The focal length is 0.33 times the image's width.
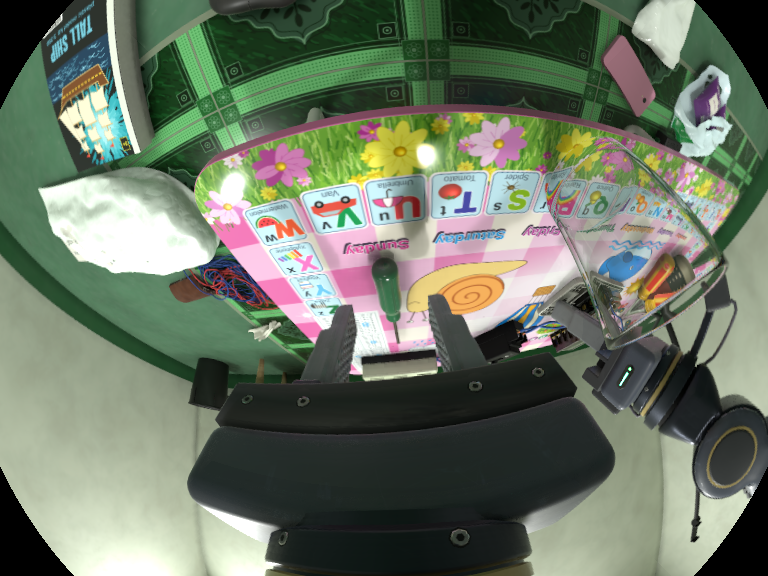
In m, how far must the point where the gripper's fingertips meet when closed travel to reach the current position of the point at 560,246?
0.142

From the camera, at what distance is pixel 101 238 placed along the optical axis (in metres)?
0.282

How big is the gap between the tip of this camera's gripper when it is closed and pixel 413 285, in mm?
44

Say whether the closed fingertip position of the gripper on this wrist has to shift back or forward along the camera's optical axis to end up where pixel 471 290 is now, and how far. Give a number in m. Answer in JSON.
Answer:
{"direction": "forward", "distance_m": 0.049}

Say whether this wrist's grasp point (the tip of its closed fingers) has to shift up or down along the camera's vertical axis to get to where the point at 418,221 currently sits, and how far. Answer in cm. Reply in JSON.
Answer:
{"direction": "up", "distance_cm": 5.4}

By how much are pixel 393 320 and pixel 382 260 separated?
0.228 feet

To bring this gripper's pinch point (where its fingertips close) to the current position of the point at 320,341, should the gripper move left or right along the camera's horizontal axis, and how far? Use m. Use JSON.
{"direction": "left", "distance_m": 0.036}

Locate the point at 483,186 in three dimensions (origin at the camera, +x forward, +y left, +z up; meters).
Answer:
(0.121, -0.053, 0.054)

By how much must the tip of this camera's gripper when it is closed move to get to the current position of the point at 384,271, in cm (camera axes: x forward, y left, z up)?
(-0.5, 0.5, 2.6)

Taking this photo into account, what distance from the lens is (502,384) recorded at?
0.209 ft

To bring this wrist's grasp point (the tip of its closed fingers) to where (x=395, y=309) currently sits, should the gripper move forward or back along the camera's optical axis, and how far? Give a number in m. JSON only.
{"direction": "forward", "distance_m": 0.031}

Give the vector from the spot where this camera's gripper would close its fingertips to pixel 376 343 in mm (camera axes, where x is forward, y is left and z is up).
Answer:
(138, 14, -50)

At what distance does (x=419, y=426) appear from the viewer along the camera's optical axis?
0.187 feet

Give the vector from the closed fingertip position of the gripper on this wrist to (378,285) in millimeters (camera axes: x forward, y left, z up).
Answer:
(4, 8, 18)

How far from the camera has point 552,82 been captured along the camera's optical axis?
227mm

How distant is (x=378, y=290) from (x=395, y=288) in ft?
0.038

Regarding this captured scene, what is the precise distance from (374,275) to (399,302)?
0.039 metres

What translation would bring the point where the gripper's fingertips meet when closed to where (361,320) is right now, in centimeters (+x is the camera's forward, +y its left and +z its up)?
(8.2, 2.7, -1.5)

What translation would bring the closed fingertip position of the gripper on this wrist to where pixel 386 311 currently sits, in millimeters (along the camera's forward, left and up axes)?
(36, 3, -2)

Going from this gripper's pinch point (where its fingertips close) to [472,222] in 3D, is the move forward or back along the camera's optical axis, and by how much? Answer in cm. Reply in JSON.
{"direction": "back", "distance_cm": 1.9}
